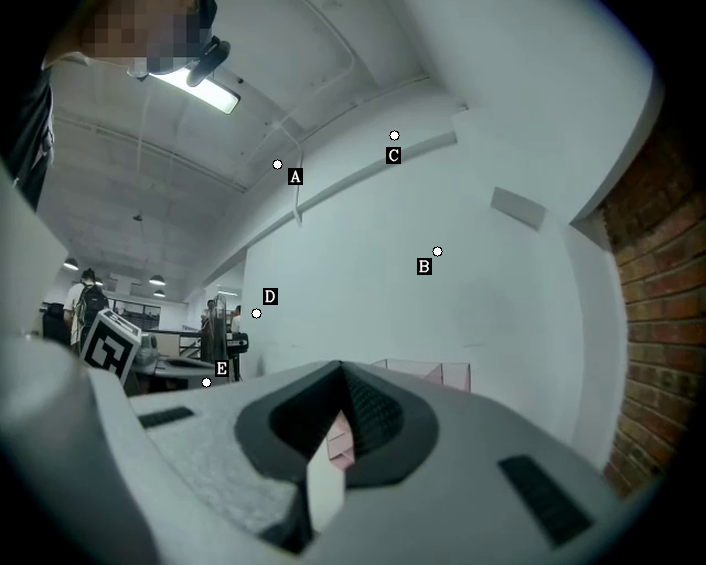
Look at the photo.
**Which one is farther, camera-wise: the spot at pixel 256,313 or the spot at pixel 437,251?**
the spot at pixel 256,313

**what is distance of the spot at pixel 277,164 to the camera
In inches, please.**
~70.8 inches

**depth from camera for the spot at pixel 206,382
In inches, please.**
~6.5 inches

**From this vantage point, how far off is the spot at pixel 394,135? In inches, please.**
~33.7 inches

